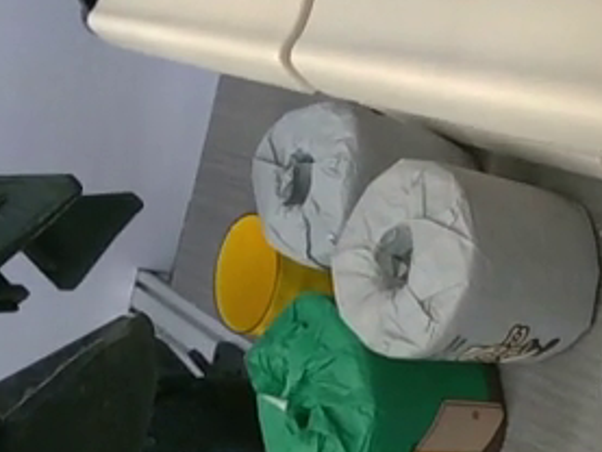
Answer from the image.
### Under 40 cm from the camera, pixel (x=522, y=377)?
no

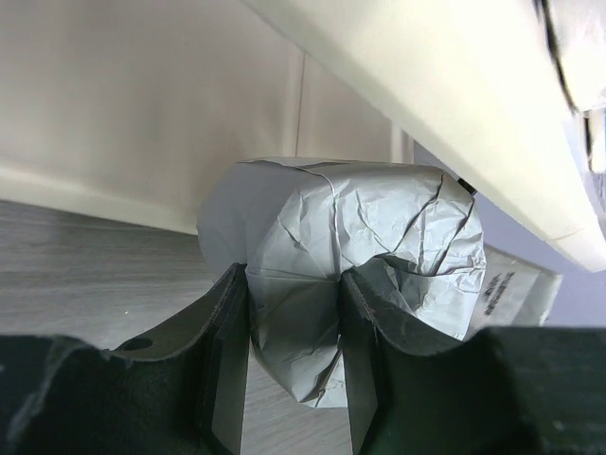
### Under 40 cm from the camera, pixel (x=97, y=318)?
yes

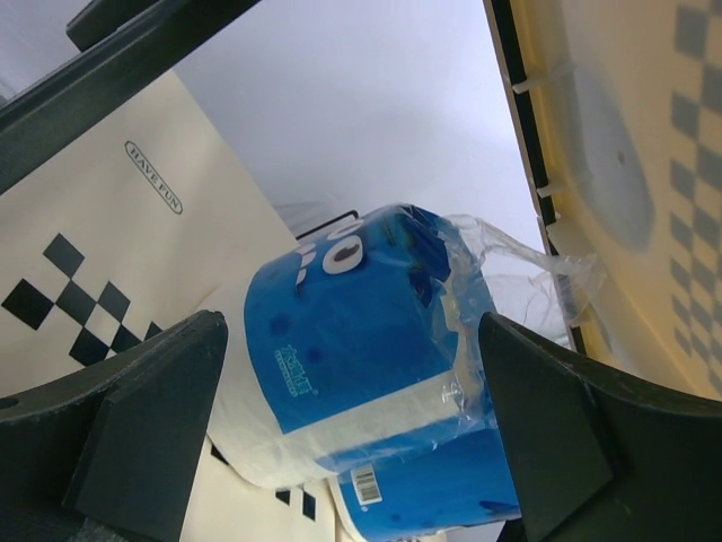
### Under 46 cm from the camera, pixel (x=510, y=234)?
no

